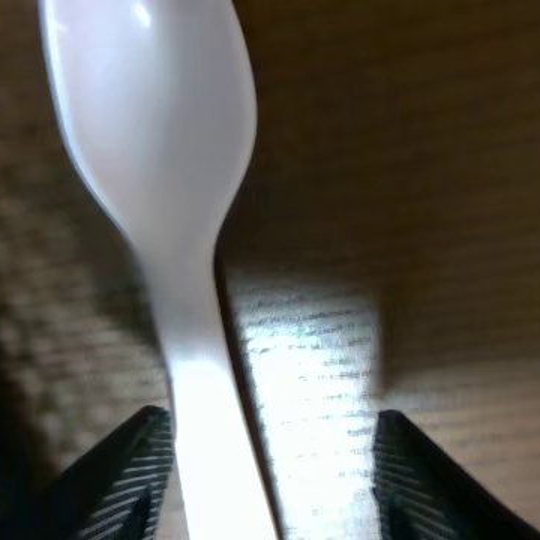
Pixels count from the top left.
horizontal and vertical TCP correction for the white spoon at (149,68) ... left: 2.0 cm / up: 6.8 cm
the white spoon at (149,68) forward offset from the fingertips along the gripper's pointing direction ... 1.7 cm
